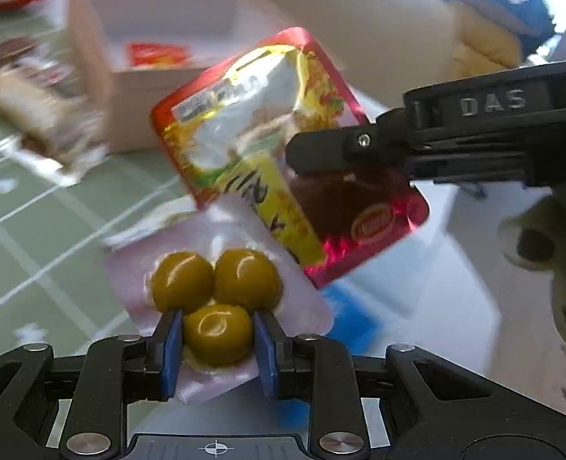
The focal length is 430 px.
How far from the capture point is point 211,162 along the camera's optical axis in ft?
0.637

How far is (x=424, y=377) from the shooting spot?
8.7 centimetres

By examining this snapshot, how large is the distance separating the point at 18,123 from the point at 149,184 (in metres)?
0.111

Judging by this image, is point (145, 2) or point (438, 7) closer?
point (145, 2)

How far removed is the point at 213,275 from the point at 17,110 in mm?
210

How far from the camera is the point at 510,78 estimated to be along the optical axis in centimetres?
10.4

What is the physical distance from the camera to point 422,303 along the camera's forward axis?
296mm

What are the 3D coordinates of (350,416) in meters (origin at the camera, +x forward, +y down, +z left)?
(0.071, 0.033, -0.013)

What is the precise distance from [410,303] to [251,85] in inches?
7.29

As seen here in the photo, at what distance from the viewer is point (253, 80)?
0.644 feet

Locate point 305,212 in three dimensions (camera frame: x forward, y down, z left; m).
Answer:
(0.185, -0.007, -0.010)

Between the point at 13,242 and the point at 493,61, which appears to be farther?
the point at 493,61

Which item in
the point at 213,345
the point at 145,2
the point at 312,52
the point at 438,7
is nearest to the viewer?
the point at 213,345

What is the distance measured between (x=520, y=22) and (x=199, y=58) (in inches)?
86.76

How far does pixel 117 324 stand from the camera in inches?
8.11

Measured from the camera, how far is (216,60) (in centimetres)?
42.0

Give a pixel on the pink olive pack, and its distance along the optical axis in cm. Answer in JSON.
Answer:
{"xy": [213, 296], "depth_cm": 15.6}

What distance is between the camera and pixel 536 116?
102mm
